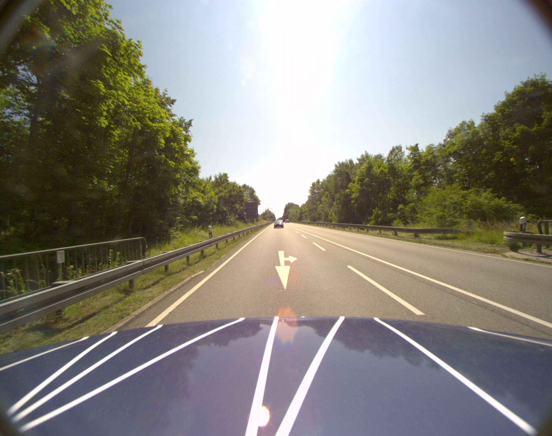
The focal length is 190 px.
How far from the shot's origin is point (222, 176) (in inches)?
1129

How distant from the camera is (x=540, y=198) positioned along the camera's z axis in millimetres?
14201

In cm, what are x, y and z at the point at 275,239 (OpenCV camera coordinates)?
(-10, 152, 1520)

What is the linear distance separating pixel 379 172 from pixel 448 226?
14.8m

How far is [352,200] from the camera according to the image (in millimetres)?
31046

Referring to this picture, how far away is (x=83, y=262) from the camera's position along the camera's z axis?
13.5 ft

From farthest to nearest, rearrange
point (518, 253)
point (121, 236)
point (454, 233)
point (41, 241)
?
1. point (454, 233)
2. point (121, 236)
3. point (518, 253)
4. point (41, 241)

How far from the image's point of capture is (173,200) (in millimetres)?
11760

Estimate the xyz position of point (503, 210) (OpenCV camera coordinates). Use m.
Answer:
(14.69, -0.64, 12.60)

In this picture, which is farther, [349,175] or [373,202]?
[349,175]

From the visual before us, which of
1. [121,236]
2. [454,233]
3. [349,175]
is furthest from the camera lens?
[349,175]

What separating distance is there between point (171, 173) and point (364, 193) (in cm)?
2255

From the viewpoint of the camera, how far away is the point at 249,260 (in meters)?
8.00

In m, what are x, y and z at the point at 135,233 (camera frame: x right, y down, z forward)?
(-8.45, 0.81, 11.58)

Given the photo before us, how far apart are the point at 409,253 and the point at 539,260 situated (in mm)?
3497

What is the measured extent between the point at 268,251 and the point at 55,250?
7.85 meters

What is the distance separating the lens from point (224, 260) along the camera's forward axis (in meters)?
8.07

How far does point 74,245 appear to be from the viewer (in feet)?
23.4

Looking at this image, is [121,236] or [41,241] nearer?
[41,241]

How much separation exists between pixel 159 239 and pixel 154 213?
1689mm

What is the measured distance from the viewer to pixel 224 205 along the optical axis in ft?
90.3

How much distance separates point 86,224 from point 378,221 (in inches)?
976

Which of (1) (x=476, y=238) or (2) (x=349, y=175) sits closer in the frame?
(1) (x=476, y=238)
